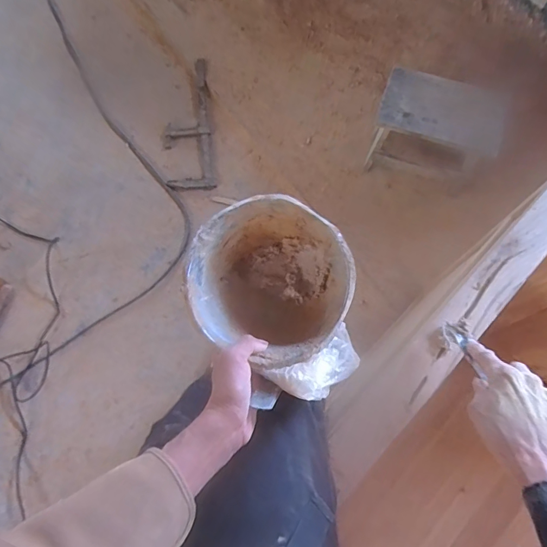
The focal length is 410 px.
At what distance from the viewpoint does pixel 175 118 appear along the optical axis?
1505mm

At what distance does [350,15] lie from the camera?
1.642m

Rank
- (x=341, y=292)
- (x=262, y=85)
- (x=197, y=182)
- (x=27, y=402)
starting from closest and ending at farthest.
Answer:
(x=341, y=292)
(x=27, y=402)
(x=197, y=182)
(x=262, y=85)

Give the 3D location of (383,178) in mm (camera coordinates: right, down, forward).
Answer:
(382, -327, 1402)

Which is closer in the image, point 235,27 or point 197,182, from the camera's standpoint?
point 197,182

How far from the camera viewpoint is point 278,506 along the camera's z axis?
394 mm

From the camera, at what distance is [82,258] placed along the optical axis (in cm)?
131.6

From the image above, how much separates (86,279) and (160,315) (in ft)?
0.981

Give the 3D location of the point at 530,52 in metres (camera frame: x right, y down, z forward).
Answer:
(1.011, -0.868, 1.597)

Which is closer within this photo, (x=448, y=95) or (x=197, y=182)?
(x=448, y=95)

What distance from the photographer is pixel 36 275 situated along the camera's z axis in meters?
1.269

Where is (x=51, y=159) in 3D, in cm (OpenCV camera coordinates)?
(-79.7, -40.8, 145.5)

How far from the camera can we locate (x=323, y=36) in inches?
63.45

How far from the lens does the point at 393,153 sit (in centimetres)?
146.9

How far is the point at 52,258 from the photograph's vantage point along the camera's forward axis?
50.81 inches

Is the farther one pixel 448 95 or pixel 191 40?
pixel 191 40

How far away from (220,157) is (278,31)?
2.054 ft

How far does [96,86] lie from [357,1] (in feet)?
3.638

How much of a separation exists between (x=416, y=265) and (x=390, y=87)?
21.55 inches

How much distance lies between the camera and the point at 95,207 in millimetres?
1406

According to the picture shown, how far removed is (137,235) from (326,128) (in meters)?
0.775

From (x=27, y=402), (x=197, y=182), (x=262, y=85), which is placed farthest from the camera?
(x=262, y=85)

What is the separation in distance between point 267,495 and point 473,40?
191.2 centimetres
